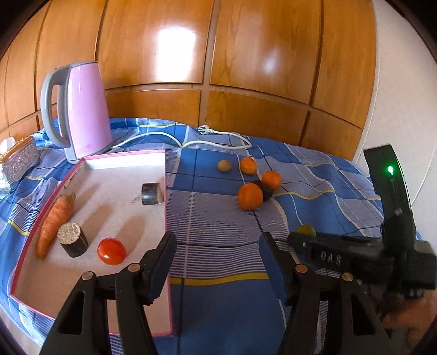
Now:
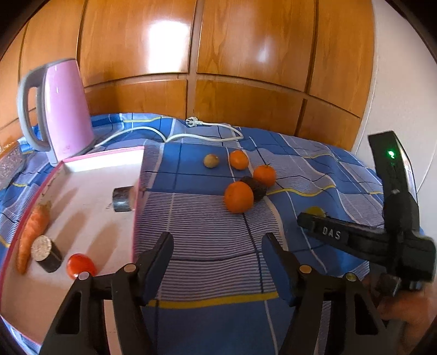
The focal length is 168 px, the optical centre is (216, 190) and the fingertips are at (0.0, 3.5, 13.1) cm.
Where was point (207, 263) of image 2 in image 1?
[225, 249]
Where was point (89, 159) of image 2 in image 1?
[110, 158]
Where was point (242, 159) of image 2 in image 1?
[251, 165]
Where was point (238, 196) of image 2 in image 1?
[249, 196]
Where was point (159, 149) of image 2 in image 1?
[177, 153]
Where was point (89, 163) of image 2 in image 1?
[110, 162]
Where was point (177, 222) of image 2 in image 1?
[197, 215]
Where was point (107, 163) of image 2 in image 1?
[128, 163]
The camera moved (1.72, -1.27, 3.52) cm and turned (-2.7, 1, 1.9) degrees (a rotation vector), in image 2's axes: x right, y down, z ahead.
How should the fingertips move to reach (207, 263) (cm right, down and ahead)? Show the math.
In image 1: (225, 249)
Lens distortion: too large to triangulate
Depth ≈ 15.0 cm
Right of the camera ≈ -0.9 cm
Down from the camera ≈ 7.1 cm
Offset = (right, down, depth) - fingertips = (-0.9, 7.1, 15.0) - (0.0, 3.5, 13.1) = (-0.9, 3.6, 1.9) cm
Between the fingers? no
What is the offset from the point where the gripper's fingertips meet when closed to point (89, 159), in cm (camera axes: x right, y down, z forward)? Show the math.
In image 1: (110, 158)
Lens distortion: too large to triangulate
Depth ≈ 23.6 cm
Right of the camera ≈ -23.1 cm
Down from the camera ≈ -5.5 cm
Offset = (right, down, depth) - fingertips = (-23.1, -5.5, 23.6) - (0.0, 3.5, 13.1) = (-23.1, -9.0, 10.5) cm
Between the fingers? no
